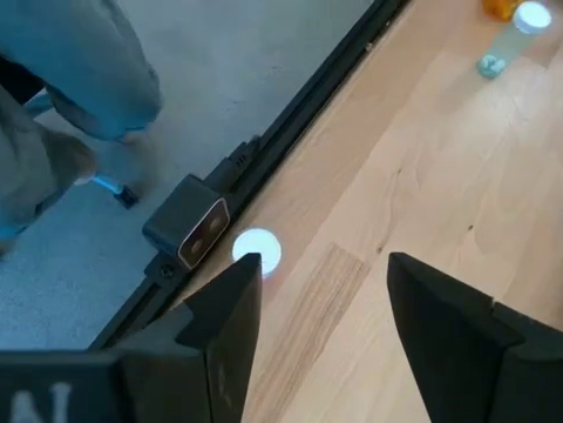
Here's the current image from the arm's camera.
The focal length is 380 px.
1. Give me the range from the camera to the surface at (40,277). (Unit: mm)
approx. 1002 millimeters
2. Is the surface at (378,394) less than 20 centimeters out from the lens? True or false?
false
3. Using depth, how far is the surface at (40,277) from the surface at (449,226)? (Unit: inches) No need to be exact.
approx. 41 inches
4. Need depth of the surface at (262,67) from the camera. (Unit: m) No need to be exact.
approx. 1.28 meters
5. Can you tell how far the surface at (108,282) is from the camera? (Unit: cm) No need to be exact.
approx. 101 centimeters
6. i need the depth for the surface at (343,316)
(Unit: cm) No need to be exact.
approx. 26 centimeters
